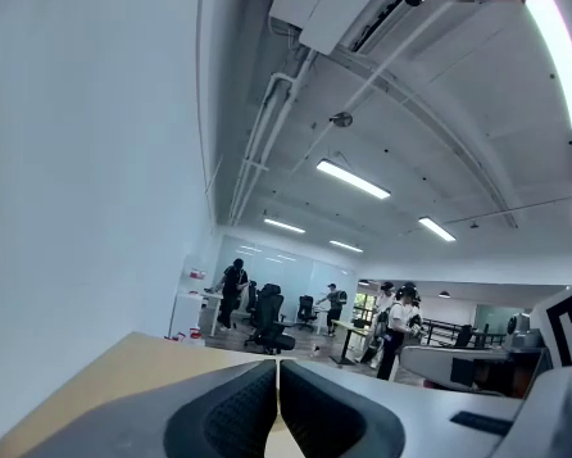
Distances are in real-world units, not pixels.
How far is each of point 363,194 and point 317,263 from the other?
2108 millimetres

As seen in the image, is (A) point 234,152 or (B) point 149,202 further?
(A) point 234,152

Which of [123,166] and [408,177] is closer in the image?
[123,166]

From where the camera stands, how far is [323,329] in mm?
4687

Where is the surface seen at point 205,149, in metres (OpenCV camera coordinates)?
(-0.670, -0.704, 1.575)

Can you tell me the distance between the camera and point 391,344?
186.6 centimetres

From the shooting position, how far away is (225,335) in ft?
9.772

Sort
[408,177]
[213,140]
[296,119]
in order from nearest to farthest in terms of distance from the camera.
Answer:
1. [213,140]
2. [296,119]
3. [408,177]

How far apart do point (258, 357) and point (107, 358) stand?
0.760 metres

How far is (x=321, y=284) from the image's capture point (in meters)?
4.970

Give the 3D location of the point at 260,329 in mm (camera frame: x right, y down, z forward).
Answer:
(-315, 1285, 2255)

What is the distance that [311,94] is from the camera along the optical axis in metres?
2.235

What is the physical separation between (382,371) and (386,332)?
488 mm

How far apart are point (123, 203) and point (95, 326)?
452 mm

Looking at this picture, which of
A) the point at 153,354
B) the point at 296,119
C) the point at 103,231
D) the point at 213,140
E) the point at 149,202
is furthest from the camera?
the point at 296,119

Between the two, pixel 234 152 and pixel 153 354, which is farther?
pixel 234 152

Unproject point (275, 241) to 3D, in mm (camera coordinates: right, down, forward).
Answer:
(-280, 328, 5024)

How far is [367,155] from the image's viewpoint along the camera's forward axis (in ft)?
10.160

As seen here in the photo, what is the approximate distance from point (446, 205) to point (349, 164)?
2253mm

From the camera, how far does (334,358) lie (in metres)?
2.850

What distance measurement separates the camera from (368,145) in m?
2.872

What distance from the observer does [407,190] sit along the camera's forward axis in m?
3.580

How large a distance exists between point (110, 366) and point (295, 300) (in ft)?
15.295
